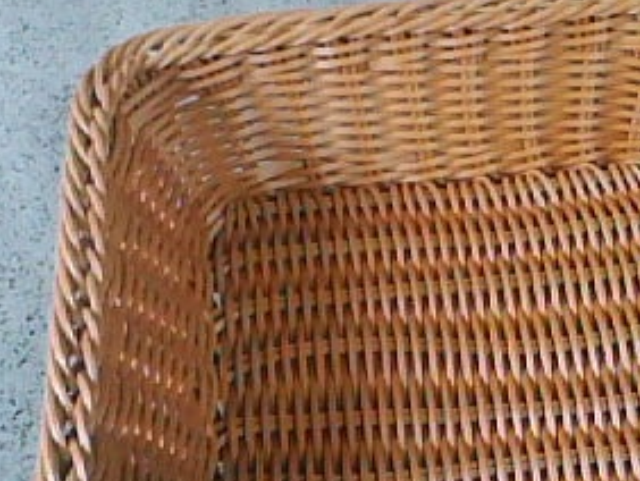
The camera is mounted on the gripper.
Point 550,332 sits 37 centimeters from the camera.
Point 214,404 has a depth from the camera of 36 centimeters.
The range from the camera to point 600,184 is 40 centimeters.
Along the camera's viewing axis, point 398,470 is 34 centimeters out.
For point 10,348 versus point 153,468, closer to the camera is point 153,468.
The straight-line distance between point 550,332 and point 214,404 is 11 centimeters.
